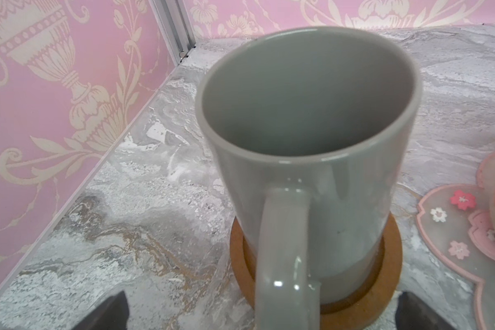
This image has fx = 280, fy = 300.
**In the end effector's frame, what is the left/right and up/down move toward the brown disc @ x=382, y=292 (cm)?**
7 to the right, 5 down

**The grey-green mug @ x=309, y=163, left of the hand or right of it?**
right

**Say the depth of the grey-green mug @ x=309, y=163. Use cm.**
8

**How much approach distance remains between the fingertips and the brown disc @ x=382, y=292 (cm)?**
4

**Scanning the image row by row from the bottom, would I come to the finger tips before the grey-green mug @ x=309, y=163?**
yes

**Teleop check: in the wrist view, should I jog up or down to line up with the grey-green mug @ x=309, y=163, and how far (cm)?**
5 up

